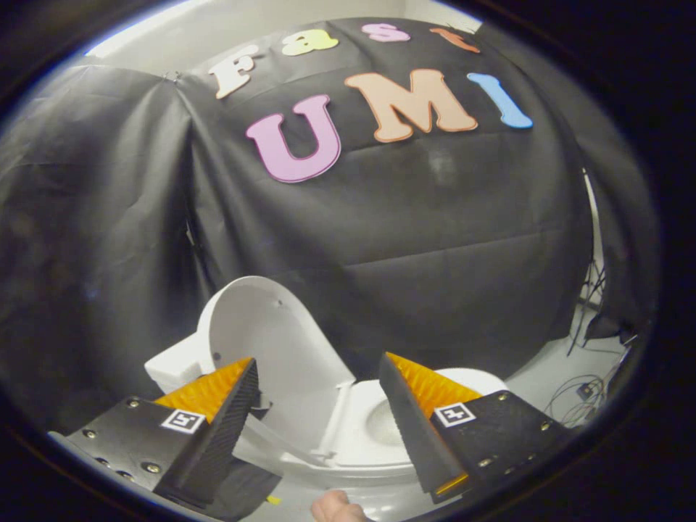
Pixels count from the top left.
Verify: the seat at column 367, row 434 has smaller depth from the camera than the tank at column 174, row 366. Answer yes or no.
No
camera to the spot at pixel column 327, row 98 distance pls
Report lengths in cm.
Approximately 55.6 centimetres
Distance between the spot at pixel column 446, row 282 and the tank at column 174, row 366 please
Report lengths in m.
Approximately 0.655 metres
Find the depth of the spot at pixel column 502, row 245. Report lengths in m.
Approximately 0.575 metres
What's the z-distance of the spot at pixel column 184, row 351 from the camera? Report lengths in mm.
Approximately 263 millimetres
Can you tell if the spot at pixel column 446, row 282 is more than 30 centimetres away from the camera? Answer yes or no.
Yes
